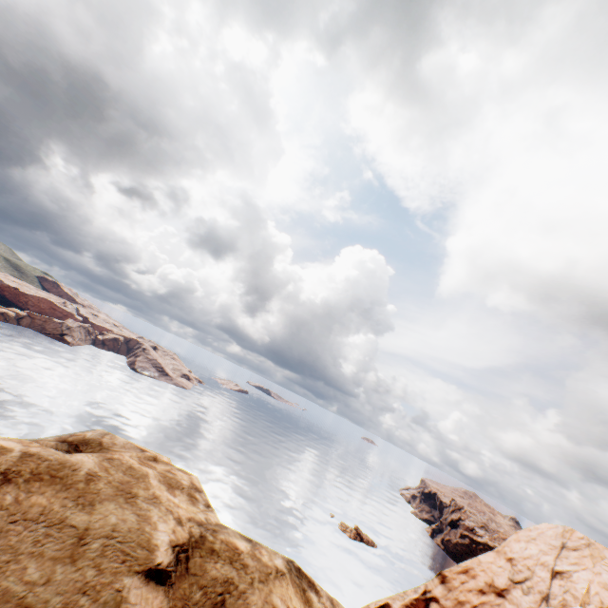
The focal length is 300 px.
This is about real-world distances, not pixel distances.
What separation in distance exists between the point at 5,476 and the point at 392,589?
84309 mm

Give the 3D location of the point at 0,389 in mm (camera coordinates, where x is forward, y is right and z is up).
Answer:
(66125, -66022, -18494)

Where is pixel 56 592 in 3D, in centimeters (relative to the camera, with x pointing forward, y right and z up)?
(238, -194, -226)

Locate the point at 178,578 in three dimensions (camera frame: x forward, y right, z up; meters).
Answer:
(2.83, -1.17, -2.56)

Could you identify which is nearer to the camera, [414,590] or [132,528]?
[132,528]

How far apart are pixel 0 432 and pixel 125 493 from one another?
7201 cm

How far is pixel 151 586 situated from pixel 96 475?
1.67 m

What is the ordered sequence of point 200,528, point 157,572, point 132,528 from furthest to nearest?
point 200,528
point 132,528
point 157,572

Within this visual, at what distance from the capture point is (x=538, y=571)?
43156mm

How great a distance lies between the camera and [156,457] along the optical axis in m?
4.87

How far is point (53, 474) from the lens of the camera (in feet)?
11.6

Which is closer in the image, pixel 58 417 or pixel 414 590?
pixel 414 590

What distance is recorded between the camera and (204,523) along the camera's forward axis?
11.8 feet

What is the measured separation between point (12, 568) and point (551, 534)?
6886cm

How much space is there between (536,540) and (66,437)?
6782 cm

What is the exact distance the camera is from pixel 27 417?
198 ft

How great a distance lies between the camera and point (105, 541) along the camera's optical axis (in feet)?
9.46

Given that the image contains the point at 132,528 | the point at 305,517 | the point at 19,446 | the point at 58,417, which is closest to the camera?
the point at 132,528

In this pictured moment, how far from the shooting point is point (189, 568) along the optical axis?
297cm

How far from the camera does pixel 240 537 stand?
3.64 m

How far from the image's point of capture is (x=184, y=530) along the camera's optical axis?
3371 mm

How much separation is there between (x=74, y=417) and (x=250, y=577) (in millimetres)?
87210

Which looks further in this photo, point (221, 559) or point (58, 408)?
point (58, 408)
